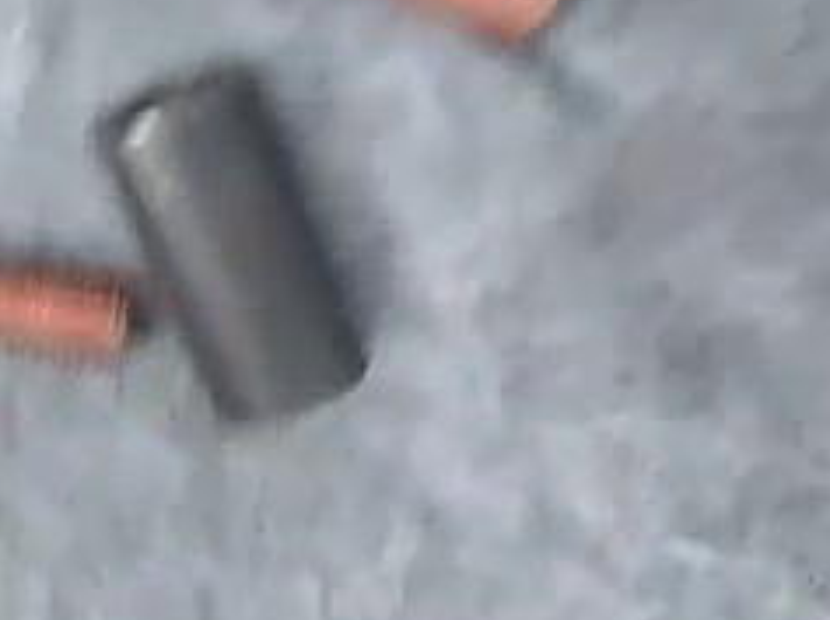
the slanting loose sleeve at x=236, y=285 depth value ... 0.163 metres
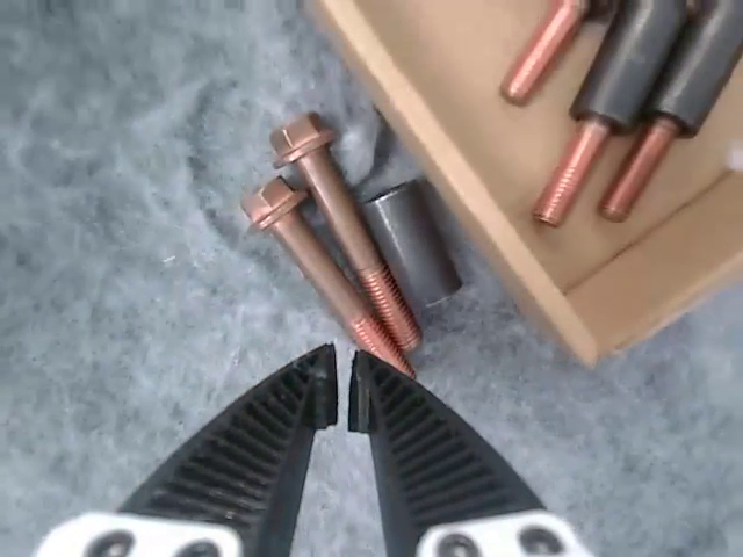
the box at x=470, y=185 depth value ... 0.121 metres
